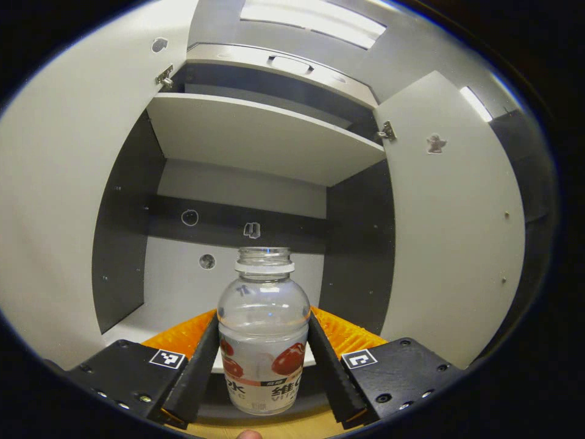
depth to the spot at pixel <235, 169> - 46.1 cm.
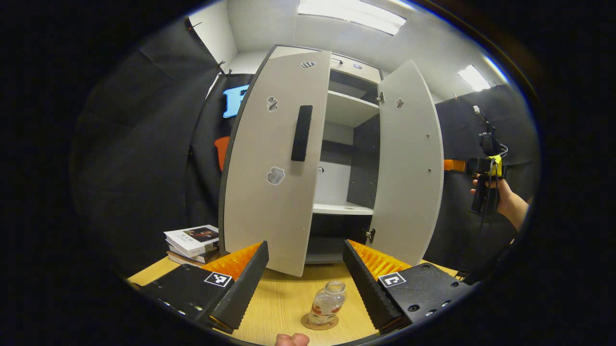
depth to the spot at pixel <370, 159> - 55.1 cm.
